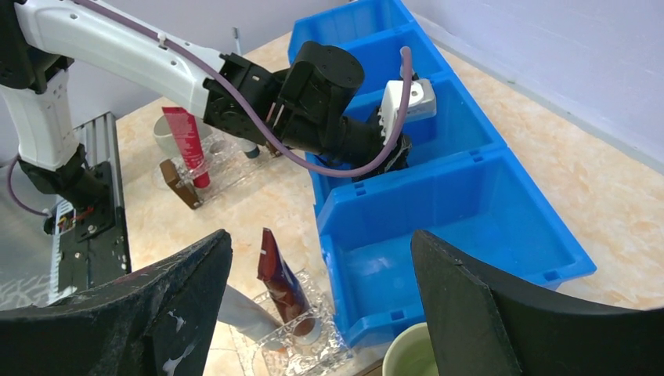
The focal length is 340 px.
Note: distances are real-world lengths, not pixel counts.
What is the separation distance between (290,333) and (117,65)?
0.328 metres

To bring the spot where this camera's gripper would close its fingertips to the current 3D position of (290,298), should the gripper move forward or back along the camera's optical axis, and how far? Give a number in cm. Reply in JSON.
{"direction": "forward", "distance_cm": 17.2}

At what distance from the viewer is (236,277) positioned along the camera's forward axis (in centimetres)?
48.5

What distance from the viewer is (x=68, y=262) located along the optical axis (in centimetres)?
56.9

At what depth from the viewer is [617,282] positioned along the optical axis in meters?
0.370

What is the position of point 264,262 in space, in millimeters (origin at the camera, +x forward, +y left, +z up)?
(283, 57, -61)

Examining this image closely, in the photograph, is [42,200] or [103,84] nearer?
[42,200]

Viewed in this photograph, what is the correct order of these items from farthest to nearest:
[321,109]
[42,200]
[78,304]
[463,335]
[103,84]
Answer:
[103,84] > [42,200] > [321,109] > [463,335] > [78,304]

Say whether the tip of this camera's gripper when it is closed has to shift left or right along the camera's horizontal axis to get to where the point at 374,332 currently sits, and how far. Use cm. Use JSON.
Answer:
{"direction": "right", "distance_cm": 4.2}

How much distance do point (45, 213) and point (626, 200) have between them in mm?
969

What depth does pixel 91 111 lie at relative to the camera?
842 mm

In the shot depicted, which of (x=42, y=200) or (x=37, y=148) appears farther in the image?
(x=42, y=200)

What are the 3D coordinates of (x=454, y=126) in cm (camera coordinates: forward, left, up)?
(48.2, -17.4, 9.1)

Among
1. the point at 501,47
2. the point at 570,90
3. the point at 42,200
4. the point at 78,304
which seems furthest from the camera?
the point at 42,200

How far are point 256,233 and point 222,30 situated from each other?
1.994ft

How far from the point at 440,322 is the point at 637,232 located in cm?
43.0

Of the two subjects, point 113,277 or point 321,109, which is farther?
point 113,277

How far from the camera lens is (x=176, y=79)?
34.0 cm

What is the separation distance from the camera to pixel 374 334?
313mm

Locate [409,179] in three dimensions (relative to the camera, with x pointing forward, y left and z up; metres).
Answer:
(0.379, -0.087, 0.012)

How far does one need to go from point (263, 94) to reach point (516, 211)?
0.979 ft

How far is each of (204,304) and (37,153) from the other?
22.19 inches

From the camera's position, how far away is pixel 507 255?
0.408 meters

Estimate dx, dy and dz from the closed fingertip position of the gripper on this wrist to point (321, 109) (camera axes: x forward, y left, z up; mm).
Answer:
(190, 7, 101)

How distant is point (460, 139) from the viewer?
0.478 meters

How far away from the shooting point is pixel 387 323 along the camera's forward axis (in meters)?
0.292

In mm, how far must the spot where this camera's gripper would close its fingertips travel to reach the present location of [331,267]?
262
